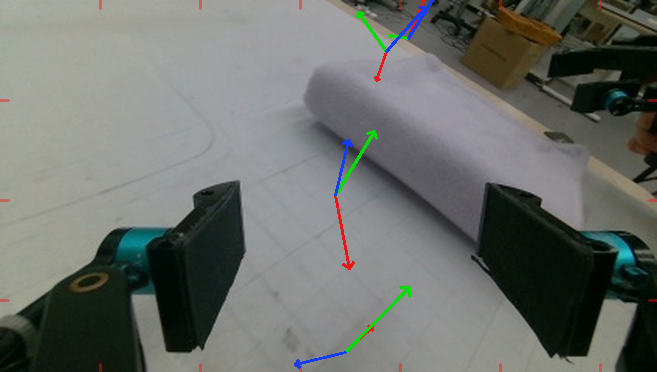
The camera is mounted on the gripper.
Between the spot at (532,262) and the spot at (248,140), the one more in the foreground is the spot at (532,262).
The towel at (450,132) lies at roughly 22.3 cm from the camera.
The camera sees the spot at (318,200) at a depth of 20.4 cm.
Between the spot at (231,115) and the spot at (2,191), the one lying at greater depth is the spot at (231,115).
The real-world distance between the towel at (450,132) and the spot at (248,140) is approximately 13.3 cm.
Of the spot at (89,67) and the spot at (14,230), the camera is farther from the spot at (89,67).
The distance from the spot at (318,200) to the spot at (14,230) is 14.0 cm.
